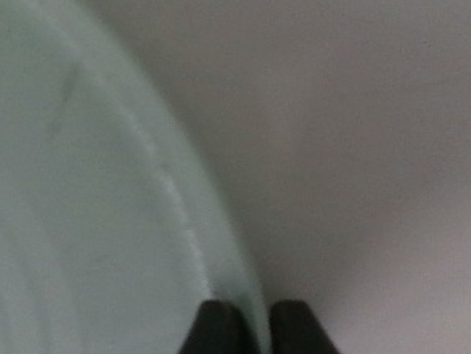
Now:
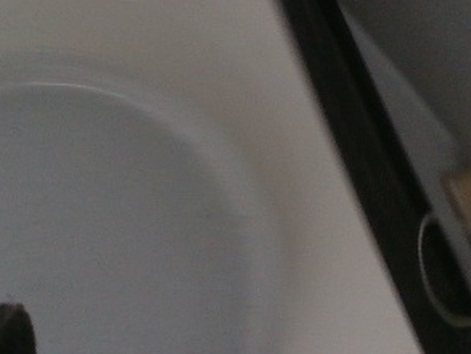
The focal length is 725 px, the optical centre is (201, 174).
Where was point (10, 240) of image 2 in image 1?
out of view
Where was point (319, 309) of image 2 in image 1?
out of view
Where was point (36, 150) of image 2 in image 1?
out of view
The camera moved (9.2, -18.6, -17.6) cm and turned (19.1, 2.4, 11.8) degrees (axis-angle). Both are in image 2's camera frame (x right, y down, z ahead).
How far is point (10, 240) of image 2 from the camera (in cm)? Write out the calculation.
Same point in image 1: out of view, so can't triangulate
Depth by eye ≈ 28.3 cm
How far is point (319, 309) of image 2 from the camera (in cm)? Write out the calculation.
Same point in image 1: out of view, so can't triangulate
Depth by eye ≈ 27.5 cm
